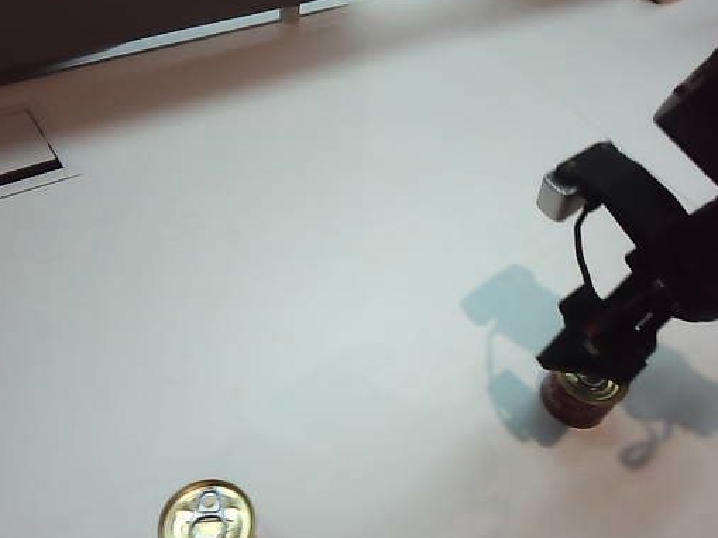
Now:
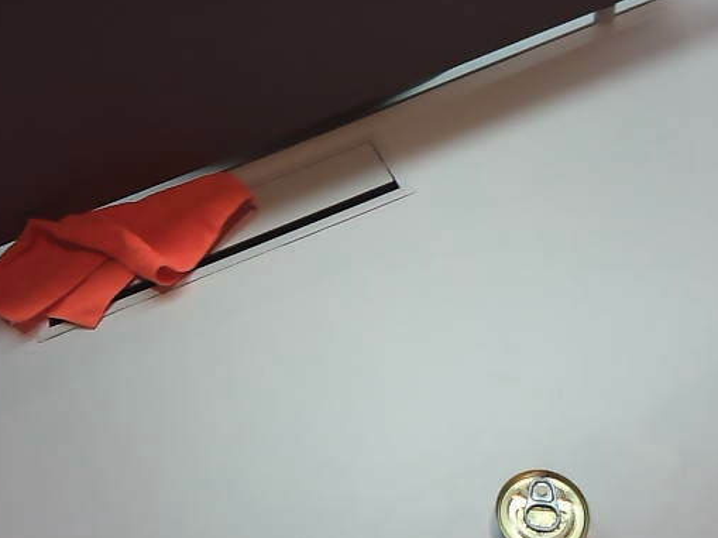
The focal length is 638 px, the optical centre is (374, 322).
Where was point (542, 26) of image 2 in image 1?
[225, 13]
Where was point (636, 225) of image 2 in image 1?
[312, 226]
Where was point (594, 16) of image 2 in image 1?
[279, 13]
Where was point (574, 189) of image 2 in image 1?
[255, 187]
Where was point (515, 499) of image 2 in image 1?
[180, 514]
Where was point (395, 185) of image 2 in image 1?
[57, 164]
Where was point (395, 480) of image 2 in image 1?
[47, 508]
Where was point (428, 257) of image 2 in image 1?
[95, 250]
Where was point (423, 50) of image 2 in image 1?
[91, 16]
